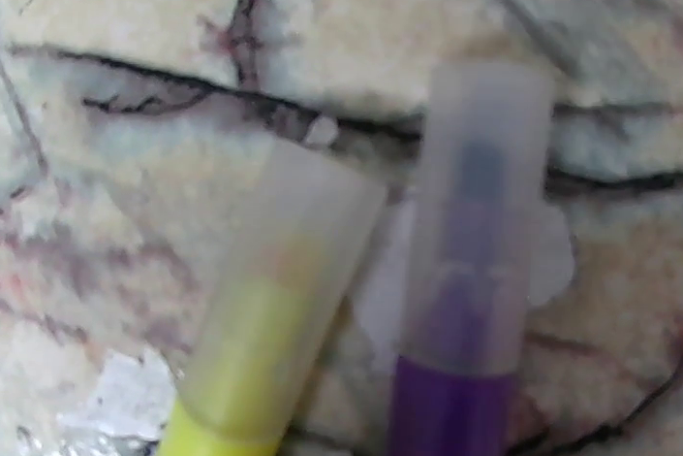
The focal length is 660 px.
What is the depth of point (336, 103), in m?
0.08
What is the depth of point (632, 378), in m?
0.09
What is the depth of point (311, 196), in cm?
8.5
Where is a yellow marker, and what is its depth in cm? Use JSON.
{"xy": [290, 268], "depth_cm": 8.5}
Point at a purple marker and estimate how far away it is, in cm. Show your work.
Location: (488, 116)
Edges: (392, 399), (506, 413)
Size in pixels = √((506 - 392)² + (413 - 399)²) = 115 px
Actual size ≈ 1.4 cm
Distance = focal length × actual size / size in pixels = 660 × 1.4 / 115 = 8.0 cm
